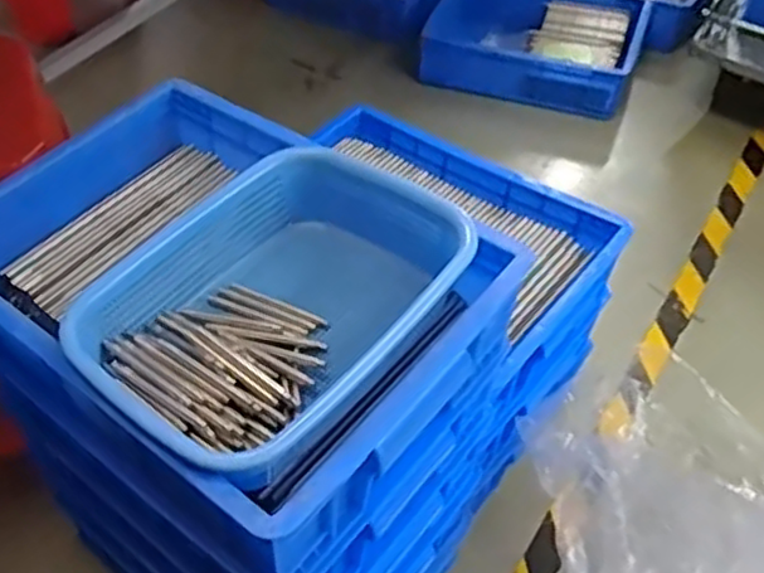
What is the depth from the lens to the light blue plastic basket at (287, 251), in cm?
60.6
